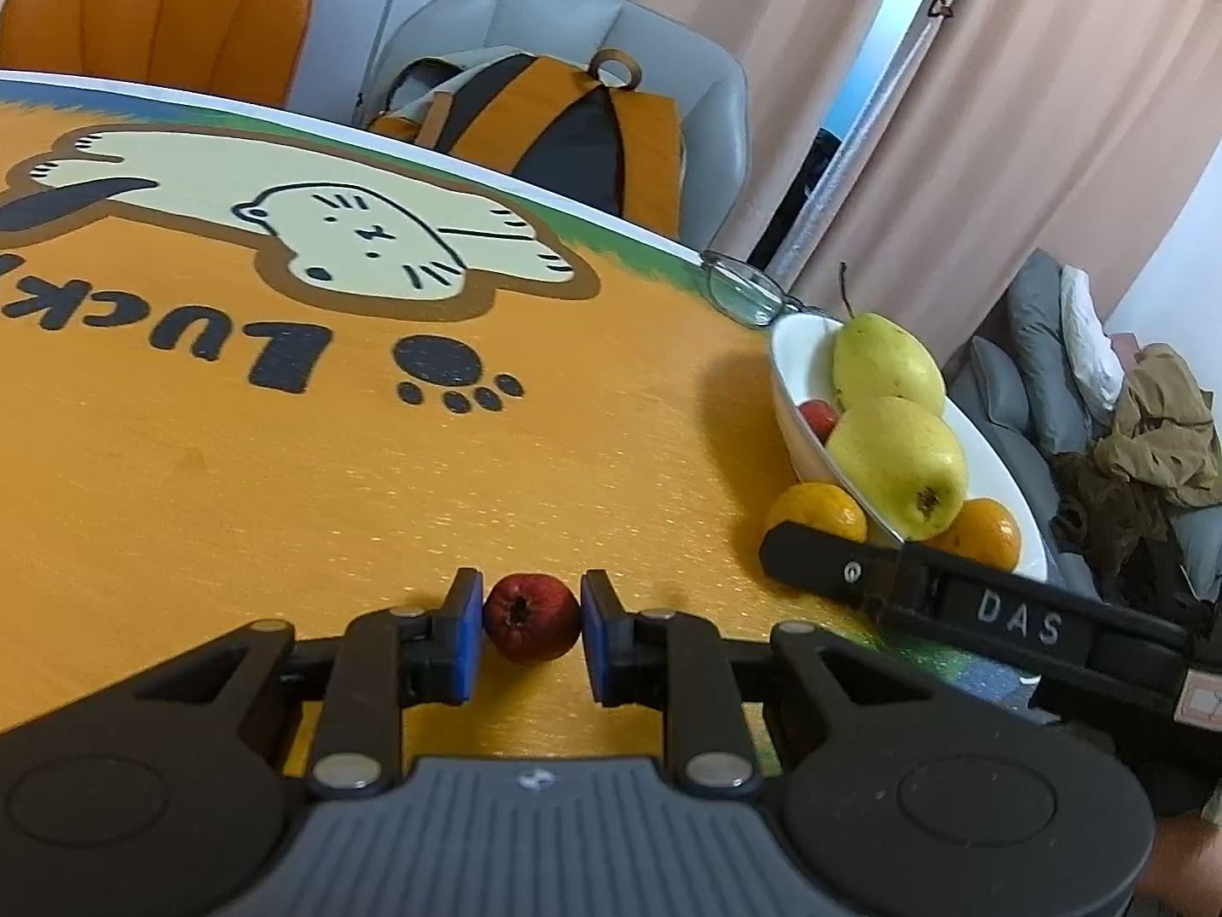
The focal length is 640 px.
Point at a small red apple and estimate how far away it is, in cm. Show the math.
Pixel: (532, 618)
Edges: (532, 573), (532, 663)
Apparent size = 663 − 573 = 90 px
Real size ≈ 2.0 cm
Depth = focal length × real size / apparent size = 640 × 2.0 / 90 = 14.2 cm
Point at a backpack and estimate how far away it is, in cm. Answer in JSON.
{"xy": [541, 121], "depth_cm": 62.3}
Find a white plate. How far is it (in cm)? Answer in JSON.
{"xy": [802, 340], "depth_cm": 32.8}
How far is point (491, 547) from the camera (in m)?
0.194
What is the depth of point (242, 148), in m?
0.330
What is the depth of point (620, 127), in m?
0.644
